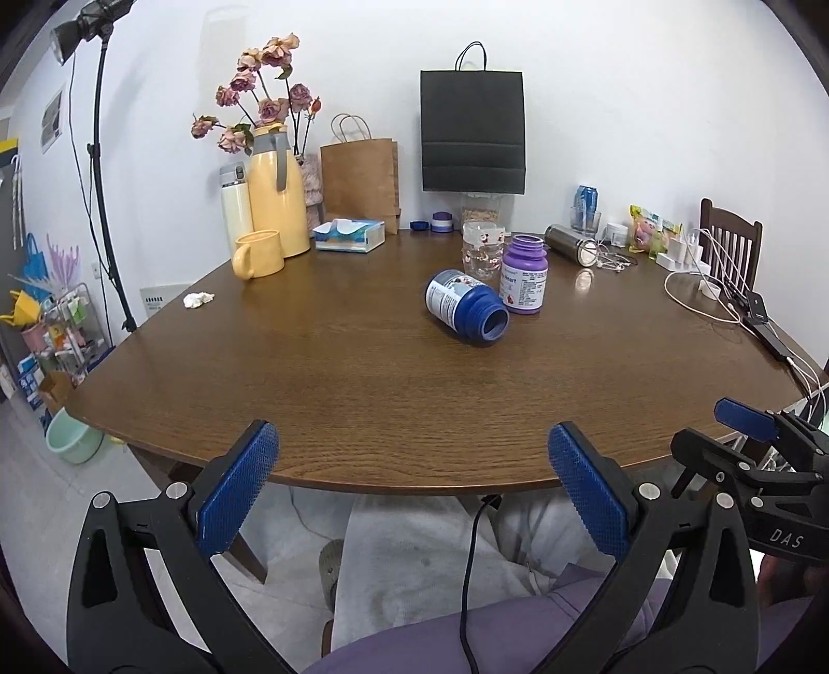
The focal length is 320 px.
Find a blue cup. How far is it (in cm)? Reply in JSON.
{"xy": [465, 306], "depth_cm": 33.3}
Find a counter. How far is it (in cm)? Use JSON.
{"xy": [363, 394], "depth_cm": 28.8}
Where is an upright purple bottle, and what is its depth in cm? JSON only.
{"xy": [524, 280], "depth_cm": 39.4}
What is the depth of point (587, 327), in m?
0.386
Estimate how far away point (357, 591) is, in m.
0.218
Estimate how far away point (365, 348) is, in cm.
35.5
